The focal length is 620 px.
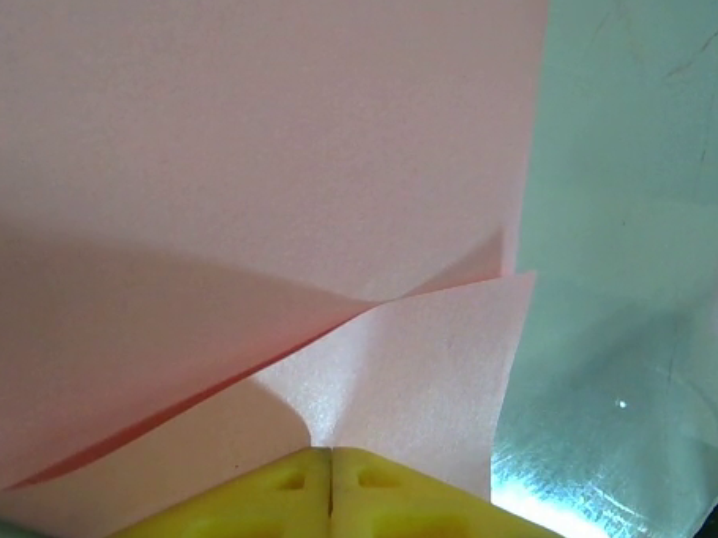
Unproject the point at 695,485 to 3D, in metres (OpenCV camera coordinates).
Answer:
(0.156, 0.101, 0.300)

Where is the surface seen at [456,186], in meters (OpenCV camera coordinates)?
(0.016, -0.013, 0.102)

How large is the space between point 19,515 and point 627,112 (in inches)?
5.43

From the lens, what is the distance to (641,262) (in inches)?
6.77

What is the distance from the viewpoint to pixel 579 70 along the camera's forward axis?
0.398ft

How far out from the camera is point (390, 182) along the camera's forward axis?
0.295 feet

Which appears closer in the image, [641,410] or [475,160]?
[475,160]

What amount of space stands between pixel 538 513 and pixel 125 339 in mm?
135

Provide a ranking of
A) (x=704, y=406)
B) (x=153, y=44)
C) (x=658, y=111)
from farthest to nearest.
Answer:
(x=704, y=406) → (x=658, y=111) → (x=153, y=44)

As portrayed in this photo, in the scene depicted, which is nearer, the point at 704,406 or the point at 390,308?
the point at 390,308

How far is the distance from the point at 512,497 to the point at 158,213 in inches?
4.68

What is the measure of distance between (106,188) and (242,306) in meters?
0.023

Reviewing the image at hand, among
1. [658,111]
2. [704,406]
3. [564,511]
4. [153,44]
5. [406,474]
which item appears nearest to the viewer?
[153,44]

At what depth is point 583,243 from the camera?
0.143 m

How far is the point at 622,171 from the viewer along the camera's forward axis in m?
0.148

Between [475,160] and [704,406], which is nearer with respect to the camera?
[475,160]

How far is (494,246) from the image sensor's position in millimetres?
115

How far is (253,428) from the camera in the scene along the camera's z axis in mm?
82

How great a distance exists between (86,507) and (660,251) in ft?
0.542

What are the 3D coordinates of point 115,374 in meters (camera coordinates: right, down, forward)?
(-0.026, 0.011, 0.066)

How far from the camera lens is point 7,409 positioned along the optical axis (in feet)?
0.192

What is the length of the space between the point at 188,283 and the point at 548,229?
0.083 metres

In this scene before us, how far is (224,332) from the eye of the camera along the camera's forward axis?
0.075 meters
